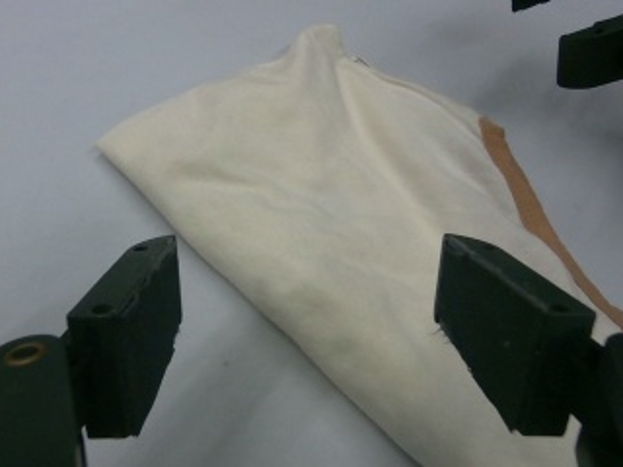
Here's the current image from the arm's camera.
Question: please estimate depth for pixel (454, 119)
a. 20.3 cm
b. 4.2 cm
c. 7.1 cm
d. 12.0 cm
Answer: a

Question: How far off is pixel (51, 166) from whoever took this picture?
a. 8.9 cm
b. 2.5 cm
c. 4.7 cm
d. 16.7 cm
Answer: d

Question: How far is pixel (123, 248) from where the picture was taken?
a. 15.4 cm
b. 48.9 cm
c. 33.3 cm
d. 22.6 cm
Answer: a

